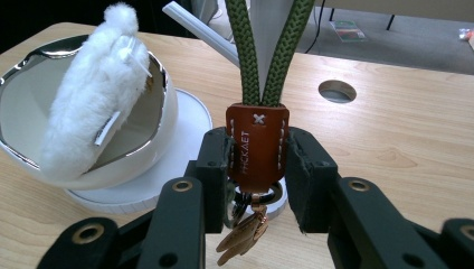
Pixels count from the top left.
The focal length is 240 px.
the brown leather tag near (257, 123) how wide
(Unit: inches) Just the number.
0.7
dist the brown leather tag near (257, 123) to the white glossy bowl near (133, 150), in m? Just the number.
0.131
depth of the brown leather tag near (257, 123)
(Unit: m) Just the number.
0.082
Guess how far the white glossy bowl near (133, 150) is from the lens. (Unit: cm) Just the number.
18.1
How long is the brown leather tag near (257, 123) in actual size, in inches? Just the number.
1.2
